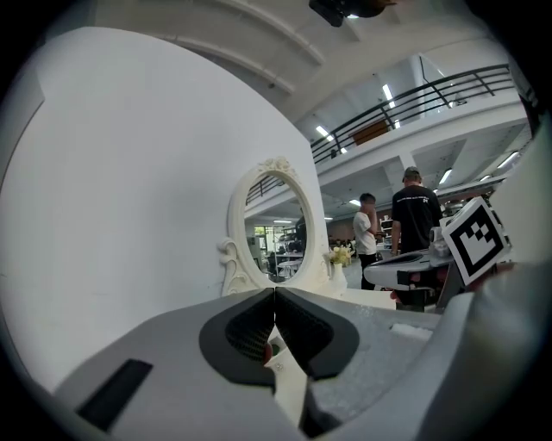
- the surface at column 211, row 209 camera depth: 47.2 centimeters
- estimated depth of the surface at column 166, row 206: 36.8 centimeters
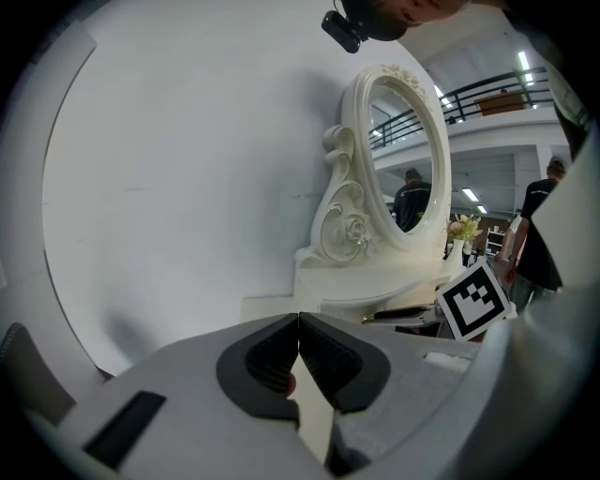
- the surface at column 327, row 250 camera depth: 30.6 centimeters
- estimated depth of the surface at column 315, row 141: 30.0 centimeters
